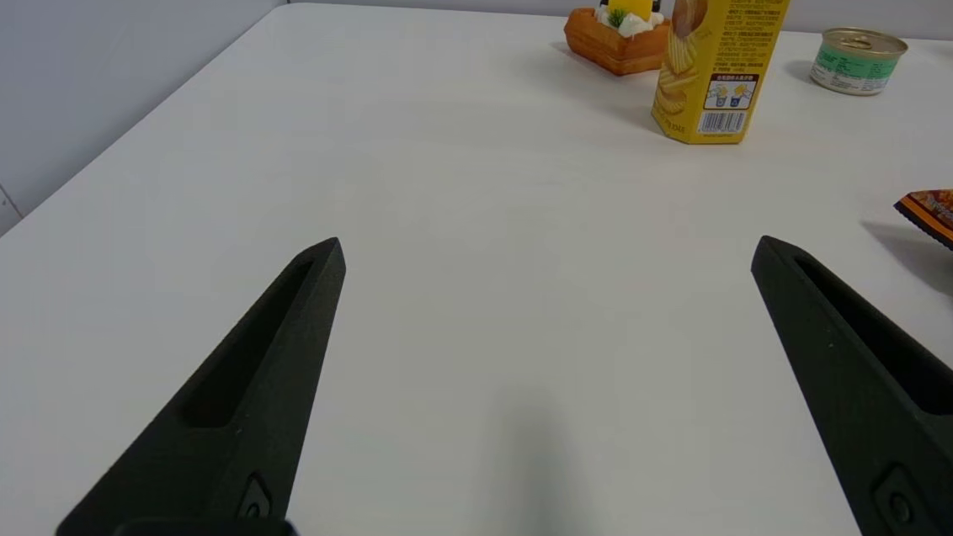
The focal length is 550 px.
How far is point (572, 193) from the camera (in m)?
0.327
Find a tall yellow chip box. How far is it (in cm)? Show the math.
Location: (716, 54)
Edge pixels: (667, 40), (769, 62)
Size in the image = √((769 - 667)² + (62 - 40)²) = 104 px
Real size ≈ 6.7 cm
Depth = focal length · real size / size in the image = 550 · 6.7 / 104 = 35.4 cm
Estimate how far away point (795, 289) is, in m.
0.105
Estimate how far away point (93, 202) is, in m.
0.299
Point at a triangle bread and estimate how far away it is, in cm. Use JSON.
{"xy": [614, 39], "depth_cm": 45.5}
